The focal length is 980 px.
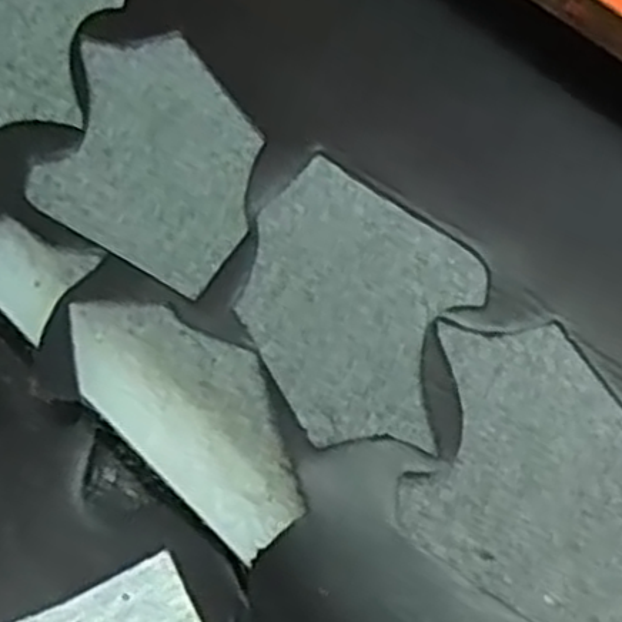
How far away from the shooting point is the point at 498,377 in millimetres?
392

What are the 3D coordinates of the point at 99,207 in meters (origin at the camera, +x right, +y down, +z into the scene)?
(-0.093, -0.046, 0.442)

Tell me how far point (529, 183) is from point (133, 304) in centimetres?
18.0

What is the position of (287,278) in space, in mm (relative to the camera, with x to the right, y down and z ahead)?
(-10, -14, 420)

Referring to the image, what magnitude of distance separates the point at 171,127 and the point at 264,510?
0.615 ft

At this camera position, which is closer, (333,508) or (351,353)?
(333,508)

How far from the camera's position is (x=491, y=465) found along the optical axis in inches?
14.81

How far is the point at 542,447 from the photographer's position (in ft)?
1.238

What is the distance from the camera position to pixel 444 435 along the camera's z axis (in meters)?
0.383

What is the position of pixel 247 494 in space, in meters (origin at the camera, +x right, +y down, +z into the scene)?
(-0.024, 0.071, 0.379)

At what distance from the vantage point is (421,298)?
0.410 m

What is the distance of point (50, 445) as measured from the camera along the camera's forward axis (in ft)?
1.378

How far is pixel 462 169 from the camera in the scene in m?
0.435

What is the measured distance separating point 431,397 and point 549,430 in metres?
0.049

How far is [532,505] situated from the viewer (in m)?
0.368

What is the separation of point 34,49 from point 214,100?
9.5cm

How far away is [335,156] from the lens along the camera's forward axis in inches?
17.45

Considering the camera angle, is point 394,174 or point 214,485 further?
point 394,174

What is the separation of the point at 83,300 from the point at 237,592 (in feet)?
0.459

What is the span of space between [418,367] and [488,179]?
3.72 inches
